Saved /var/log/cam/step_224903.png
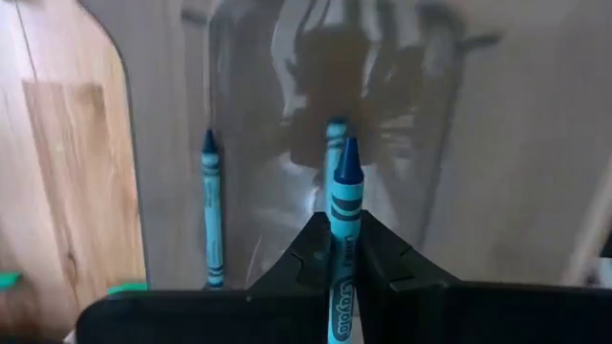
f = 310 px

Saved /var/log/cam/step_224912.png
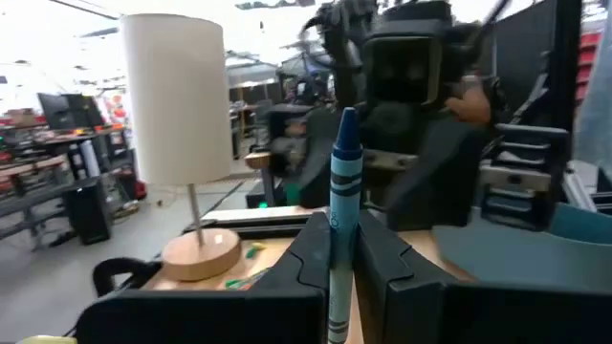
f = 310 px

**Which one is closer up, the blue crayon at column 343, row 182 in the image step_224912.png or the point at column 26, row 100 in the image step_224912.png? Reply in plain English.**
The blue crayon at column 343, row 182 in the image step_224912.png is closer.

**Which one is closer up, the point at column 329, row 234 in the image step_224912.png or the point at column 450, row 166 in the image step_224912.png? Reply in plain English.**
The closer one is the point at column 329, row 234 in the image step_224912.png.

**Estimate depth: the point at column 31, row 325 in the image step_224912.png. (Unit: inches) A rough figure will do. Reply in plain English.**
Estimated at 76 inches.

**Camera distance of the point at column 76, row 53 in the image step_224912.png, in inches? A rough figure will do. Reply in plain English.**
Somewhere near 186 inches.

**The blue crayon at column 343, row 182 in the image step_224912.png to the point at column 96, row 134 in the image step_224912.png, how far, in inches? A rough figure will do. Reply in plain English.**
Around 191 inches.

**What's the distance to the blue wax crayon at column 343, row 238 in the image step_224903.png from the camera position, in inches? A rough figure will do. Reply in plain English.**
It's about 3 inches away.

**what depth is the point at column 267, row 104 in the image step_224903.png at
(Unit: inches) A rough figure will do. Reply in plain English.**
About 6 inches from the camera.

